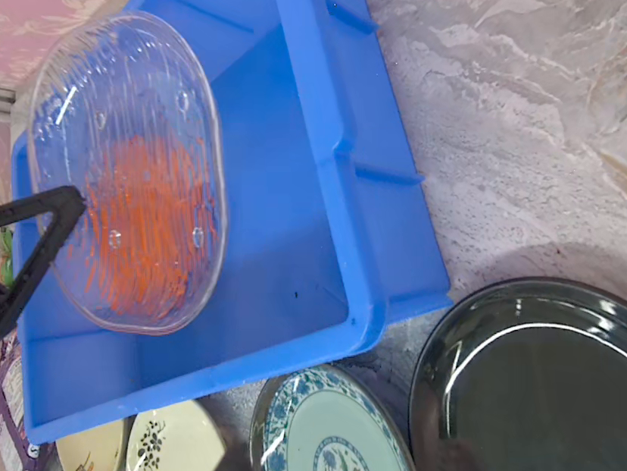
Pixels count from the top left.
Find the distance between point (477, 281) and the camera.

Roughly 27.7 cm.

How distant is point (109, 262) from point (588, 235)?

Roughly 26.8 cm.

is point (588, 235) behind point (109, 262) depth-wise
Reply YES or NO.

NO.

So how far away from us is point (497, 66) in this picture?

Roughly 26.5 cm.

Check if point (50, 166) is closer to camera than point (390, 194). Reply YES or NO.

NO.

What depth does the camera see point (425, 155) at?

Roughly 29.6 cm.

